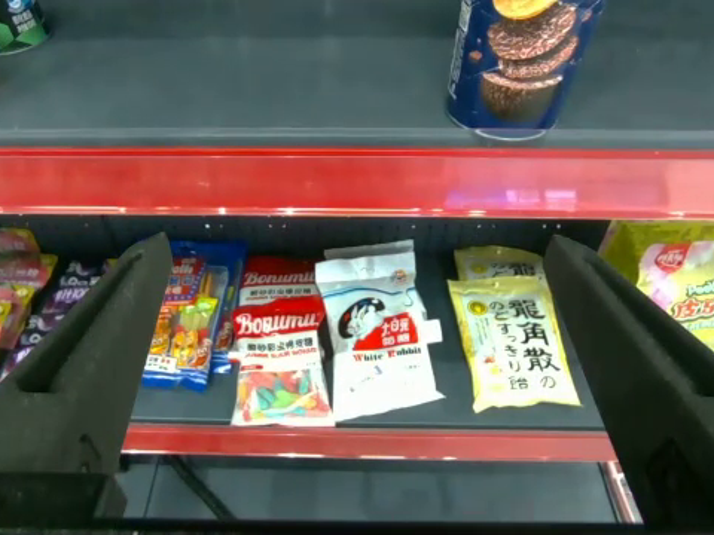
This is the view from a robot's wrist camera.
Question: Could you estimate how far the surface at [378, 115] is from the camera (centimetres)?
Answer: Around 29.4 centimetres

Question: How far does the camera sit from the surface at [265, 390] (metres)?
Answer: Around 0.602 metres

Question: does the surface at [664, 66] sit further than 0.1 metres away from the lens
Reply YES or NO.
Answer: YES

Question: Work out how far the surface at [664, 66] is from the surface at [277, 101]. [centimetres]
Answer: Around 25.7 centimetres

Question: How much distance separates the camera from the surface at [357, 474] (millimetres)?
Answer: Around 930 millimetres

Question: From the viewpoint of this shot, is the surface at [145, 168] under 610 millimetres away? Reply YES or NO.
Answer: YES

